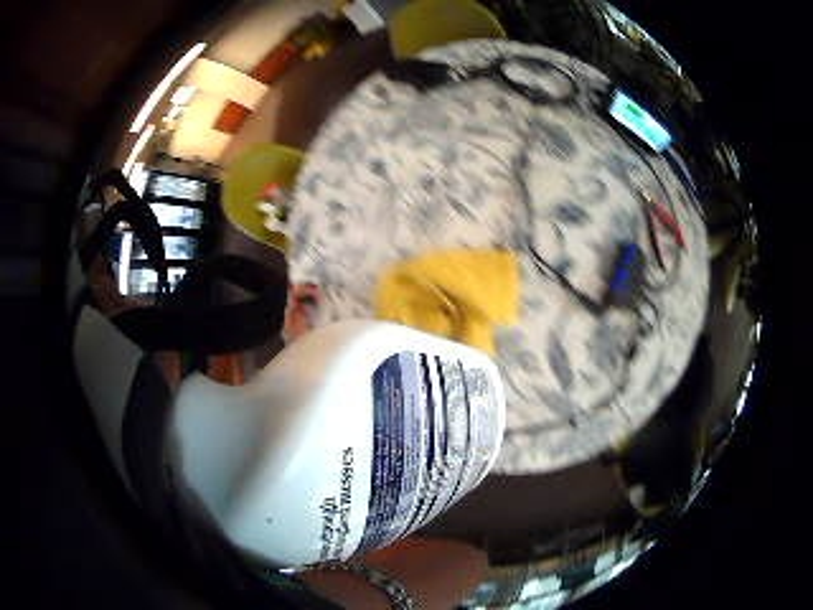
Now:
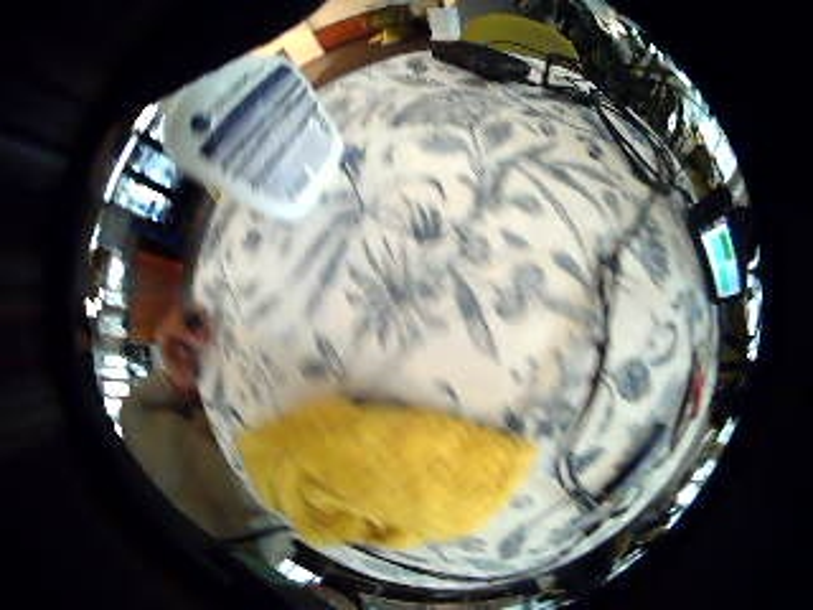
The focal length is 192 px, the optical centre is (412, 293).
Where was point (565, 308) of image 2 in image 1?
[496, 193]
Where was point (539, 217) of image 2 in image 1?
[476, 159]
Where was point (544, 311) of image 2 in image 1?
[486, 197]
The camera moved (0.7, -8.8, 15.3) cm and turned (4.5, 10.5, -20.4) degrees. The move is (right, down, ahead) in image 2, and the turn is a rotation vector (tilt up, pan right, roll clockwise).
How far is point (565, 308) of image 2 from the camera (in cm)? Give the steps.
Same point in image 1: (496, 193)
Lens distortion: too large to triangulate
Estimated depth ≈ 10.5 cm
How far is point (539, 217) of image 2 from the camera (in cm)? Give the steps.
Same point in image 1: (476, 159)
Lens distortion: too large to triangulate
Estimated depth ≈ 11.8 cm
